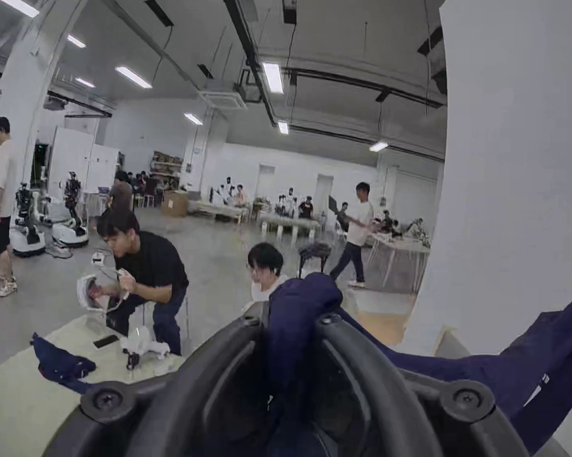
How far is point [386, 71] from me, looking through this camera? No need to be exact.

4.2 m

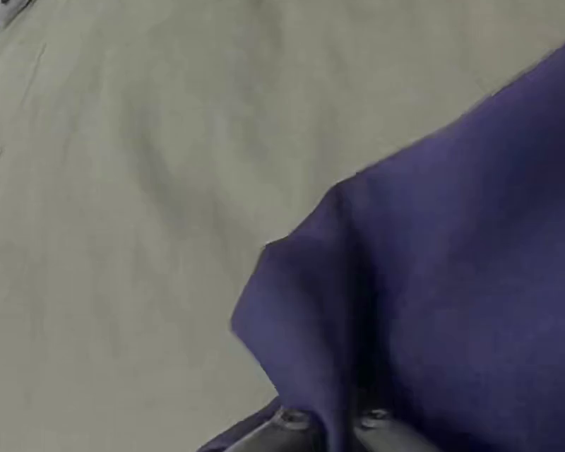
How far is point [364, 257] from me, looking through this camera? No need to be exact.

0.1 m

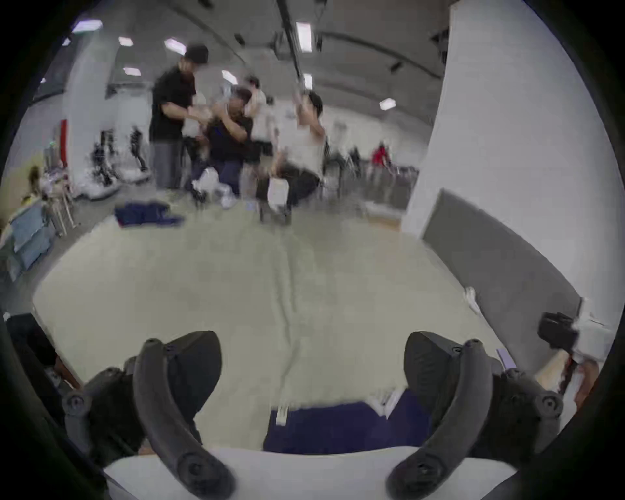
How far is point [299, 240] from me, looking through this camera? No need to be exact.

0.8 m

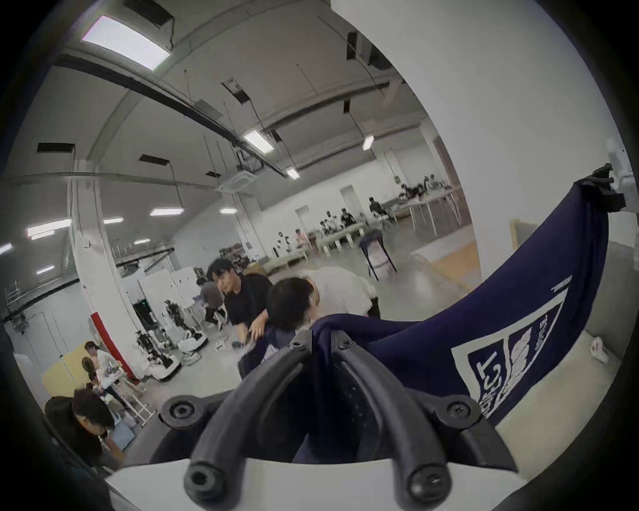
How far is point [222, 369] from me, looking through this camera? No need to be exact.

2.1 m

